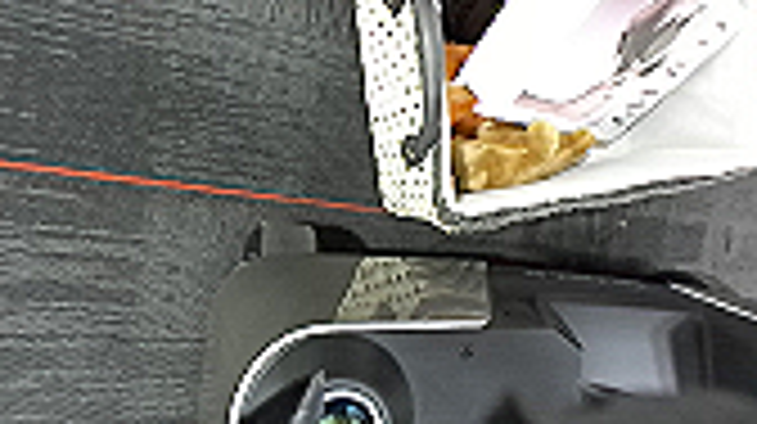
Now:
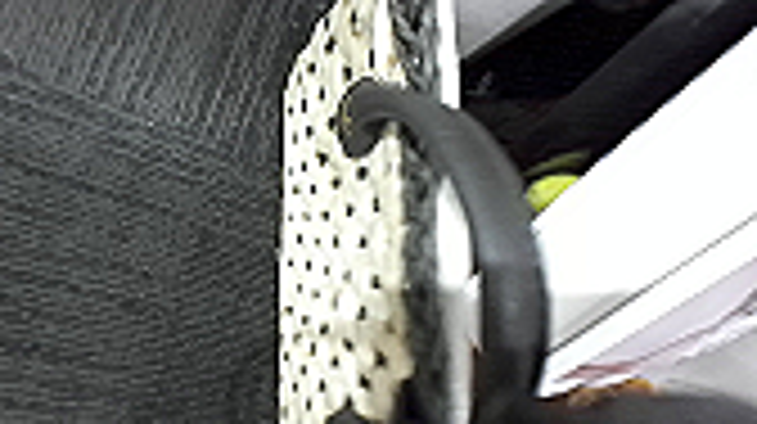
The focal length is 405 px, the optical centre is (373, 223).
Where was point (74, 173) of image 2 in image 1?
[255, 60]
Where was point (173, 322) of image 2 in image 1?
[316, 135]
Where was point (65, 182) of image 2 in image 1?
[252, 65]
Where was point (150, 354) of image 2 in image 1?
[308, 152]
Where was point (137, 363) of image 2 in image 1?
[303, 156]
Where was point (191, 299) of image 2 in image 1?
[322, 122]
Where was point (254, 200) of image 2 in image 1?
[345, 63]
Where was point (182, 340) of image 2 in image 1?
[322, 144]
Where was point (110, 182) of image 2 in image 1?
[272, 63]
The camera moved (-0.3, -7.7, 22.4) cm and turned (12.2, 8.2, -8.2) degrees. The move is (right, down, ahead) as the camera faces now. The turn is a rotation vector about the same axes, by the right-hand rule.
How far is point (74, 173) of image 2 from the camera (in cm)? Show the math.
In image 1: (255, 60)
Lens distortion: small
Corrected for the turn = (255, 60) rotated by (-12.2, -8.2, 8.2) degrees = (218, 130)
Disparity in x = 218 - 74 = 144 px
Pixels from centre = 218 - 373 = -155 px
Depth = (focal length · move right - pixels from centre · move ahead) / disparity = (405 · (-0.3) - (-155) · 22.4) / 144 = (-121.5 - (-3472)) / 144 = 3350.5 / 144 = 23.3 cm
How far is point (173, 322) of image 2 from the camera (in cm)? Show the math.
In image 1: (316, 135)
Lens distortion: small
Corrected for the turn = (316, 135) rotated by (-12.2, -8.2, 8.2) degrees = (265, 210)
Disparity in y = 210 - 322 = -112 px
Pixels from centre = 210 - 223 = -13 px
Depth = (focal length · move down - pixels from centre · move ahead) / disparity = (405 · (-7.7) - (-13) · 22.4) / (-112) = (-3118.5 - (-291.2)) / (-112) = -2827.3 / (-112) = 25.2 cm
